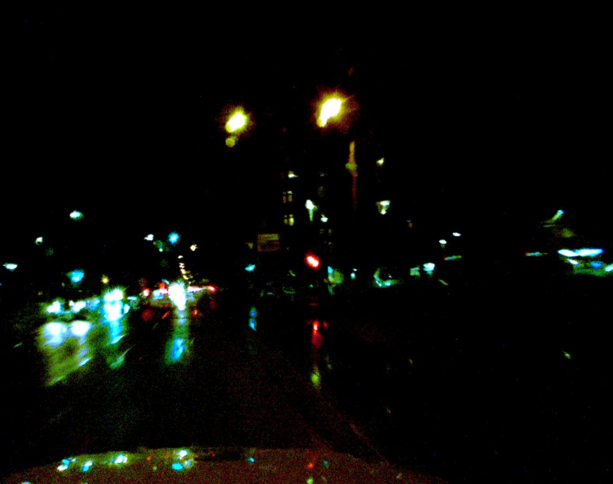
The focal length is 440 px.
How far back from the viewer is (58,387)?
569cm

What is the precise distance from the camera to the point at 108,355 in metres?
8.31

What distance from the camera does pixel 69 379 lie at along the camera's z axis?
20.1ft

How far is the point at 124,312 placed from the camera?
25314mm

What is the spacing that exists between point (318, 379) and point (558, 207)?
66.8m

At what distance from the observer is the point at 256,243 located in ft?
97.0

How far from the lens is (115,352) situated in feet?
29.0

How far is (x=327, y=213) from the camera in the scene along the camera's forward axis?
66571 millimetres

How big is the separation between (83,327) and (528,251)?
59.5m

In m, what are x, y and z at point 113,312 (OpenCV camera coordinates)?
(-11.69, 4.19, 24.99)

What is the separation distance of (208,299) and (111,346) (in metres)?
28.5

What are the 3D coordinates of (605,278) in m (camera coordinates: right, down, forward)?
(22.44, 3.01, 40.35)

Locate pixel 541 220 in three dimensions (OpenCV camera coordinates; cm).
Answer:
(2718, -218, 6126)

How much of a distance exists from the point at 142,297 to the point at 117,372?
20.2 metres

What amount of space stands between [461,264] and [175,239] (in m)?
51.7

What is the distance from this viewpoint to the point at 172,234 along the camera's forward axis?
36.7 metres

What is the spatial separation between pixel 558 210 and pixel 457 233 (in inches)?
447

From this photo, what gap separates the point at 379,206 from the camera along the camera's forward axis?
215 feet
